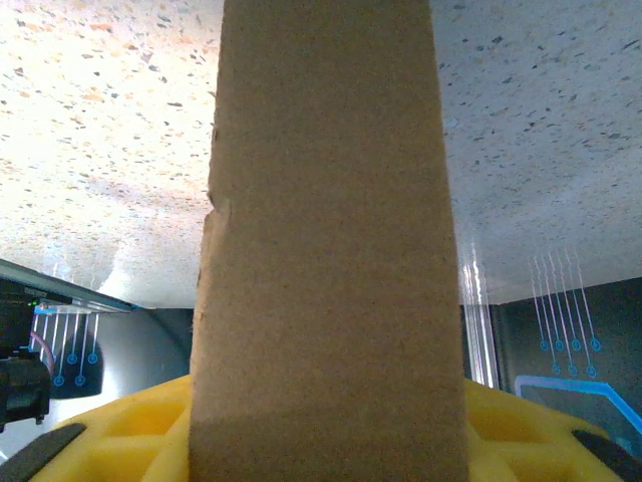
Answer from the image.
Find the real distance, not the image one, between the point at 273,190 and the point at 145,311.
around 31.8 inches
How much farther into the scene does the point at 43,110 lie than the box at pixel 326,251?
around 2.7 inches
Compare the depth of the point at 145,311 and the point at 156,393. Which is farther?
the point at 145,311
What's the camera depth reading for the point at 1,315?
around 17.0 inches
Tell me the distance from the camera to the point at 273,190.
around 2.4 inches
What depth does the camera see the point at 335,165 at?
around 2.4 inches
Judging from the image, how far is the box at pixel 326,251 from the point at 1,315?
around 20.6 inches
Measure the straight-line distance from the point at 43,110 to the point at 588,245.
around 15.0 inches
